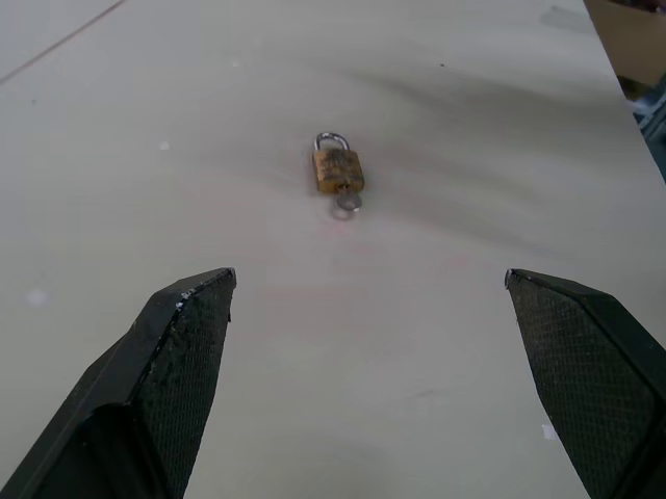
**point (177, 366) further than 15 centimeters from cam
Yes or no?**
no

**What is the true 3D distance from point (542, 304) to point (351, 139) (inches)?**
About 6.3 inches apart.

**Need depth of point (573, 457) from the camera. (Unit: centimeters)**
The depth is 7.6 centimeters.

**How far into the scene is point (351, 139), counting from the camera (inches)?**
I'd estimate 8.8 inches.

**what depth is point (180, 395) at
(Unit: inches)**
Depth: 2.7 inches.

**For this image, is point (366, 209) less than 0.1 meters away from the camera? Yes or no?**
no

